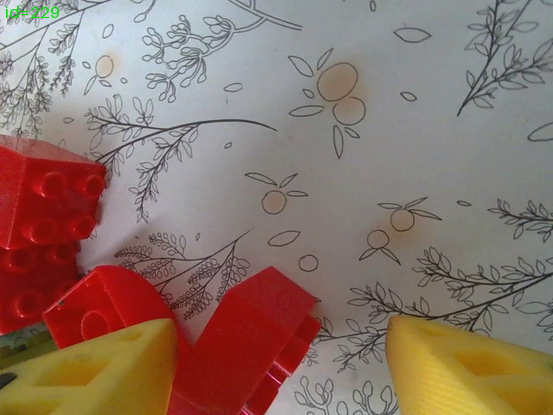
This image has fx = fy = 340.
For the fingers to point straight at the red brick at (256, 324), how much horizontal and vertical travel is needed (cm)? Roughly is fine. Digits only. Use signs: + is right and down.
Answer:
[-1, -1]
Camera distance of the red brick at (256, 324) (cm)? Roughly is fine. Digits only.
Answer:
8
